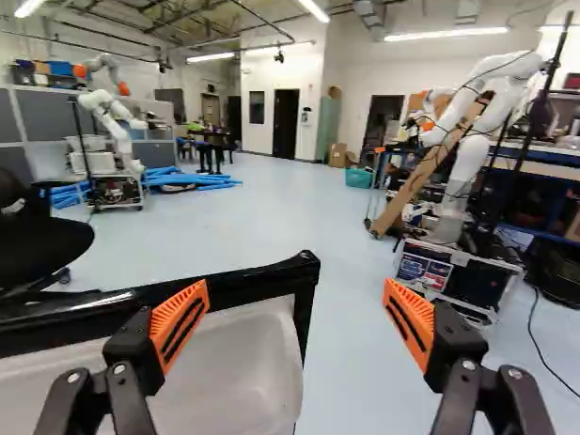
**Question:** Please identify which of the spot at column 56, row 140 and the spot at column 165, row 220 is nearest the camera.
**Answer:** The spot at column 165, row 220

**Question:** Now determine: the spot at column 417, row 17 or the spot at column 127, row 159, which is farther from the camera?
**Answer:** The spot at column 417, row 17

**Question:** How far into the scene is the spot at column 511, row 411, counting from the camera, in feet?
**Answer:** About 0.3 ft

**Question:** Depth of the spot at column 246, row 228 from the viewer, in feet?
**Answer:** About 7.6 ft

